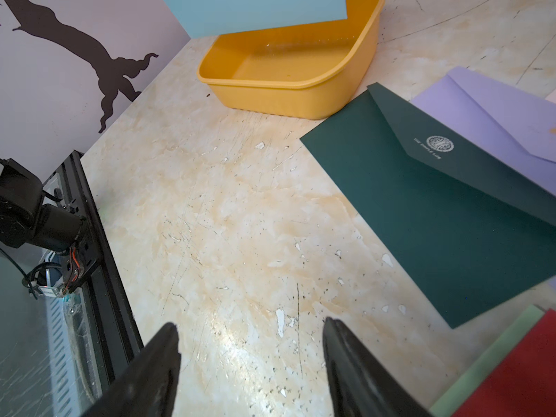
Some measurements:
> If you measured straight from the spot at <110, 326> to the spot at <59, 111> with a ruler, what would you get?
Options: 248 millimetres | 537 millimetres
537 millimetres
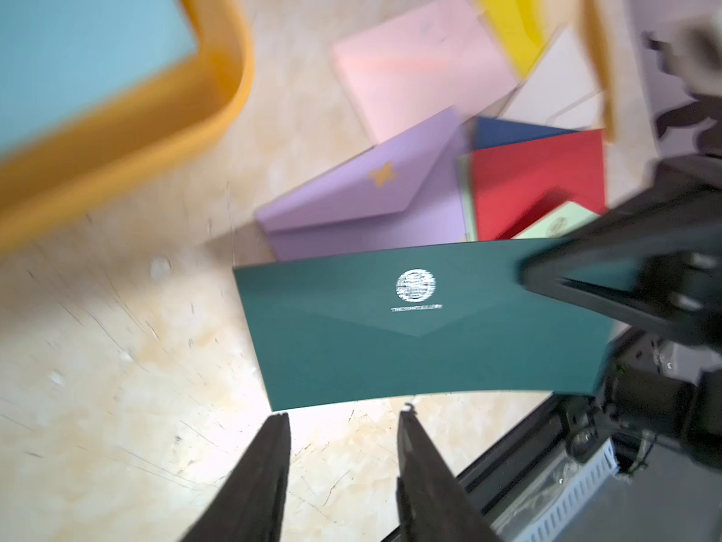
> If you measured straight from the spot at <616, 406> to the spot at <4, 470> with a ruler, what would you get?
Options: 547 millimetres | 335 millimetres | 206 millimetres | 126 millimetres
547 millimetres
